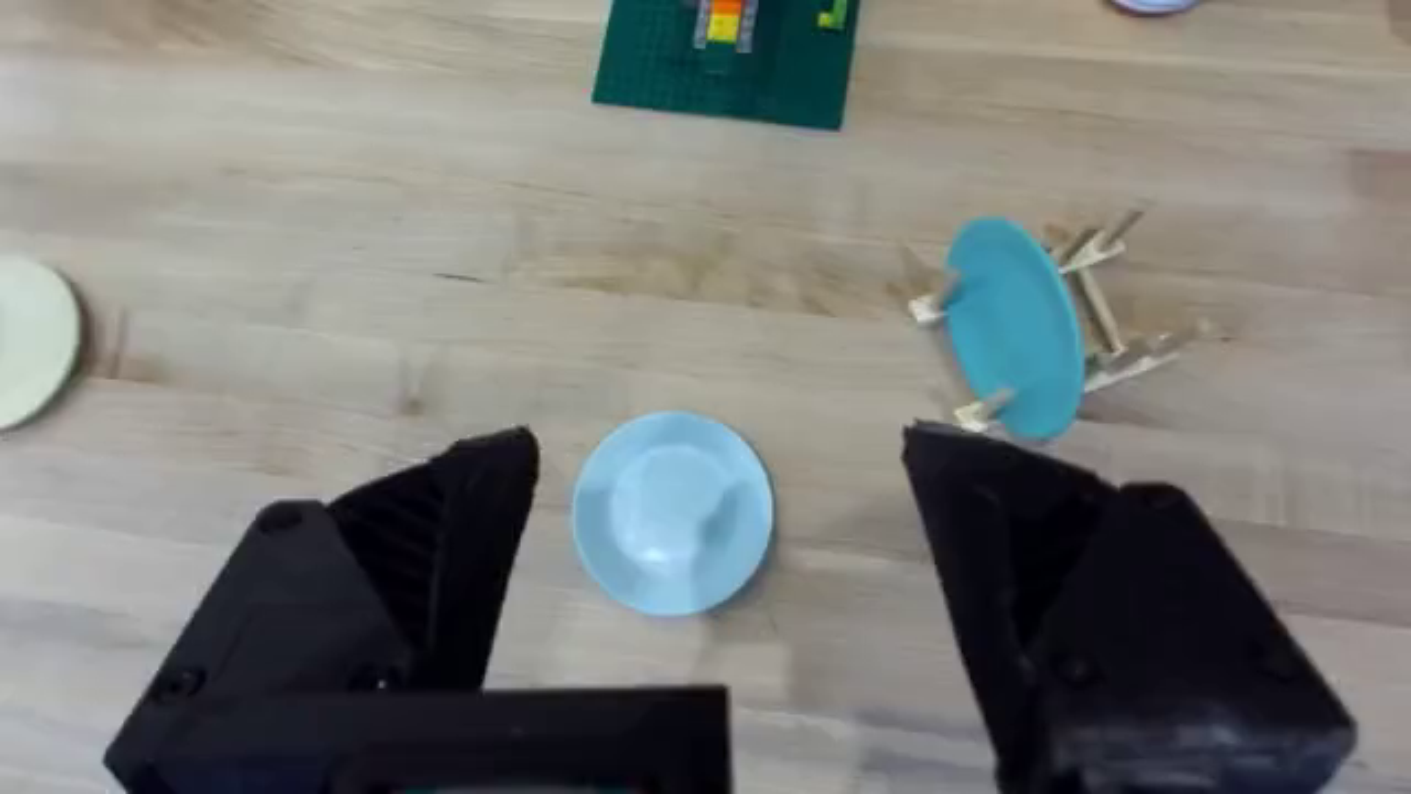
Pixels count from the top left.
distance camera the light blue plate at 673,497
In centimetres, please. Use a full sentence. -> From where the picture was taken, the light blue plate at 673,497 is about 45.9 centimetres away.
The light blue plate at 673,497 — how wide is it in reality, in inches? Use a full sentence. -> The real-world width of the light blue plate at 673,497 is close to 4.5 inches.
